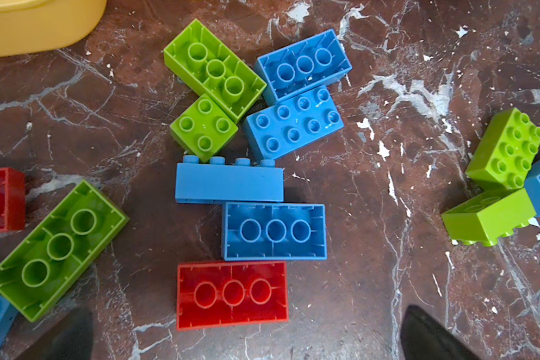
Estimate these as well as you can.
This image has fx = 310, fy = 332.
Query: If the two objects switched spots, which would shift left in the camera's view, the green brick located at (36, 274) or the red lego located at (227, 294)?
Result: the red lego
Query: Does nudging the green brick located at (36, 274) on its right side, as the camera sees it, move it closer or farther, relative to the red lego located at (227, 294)?
Result: farther
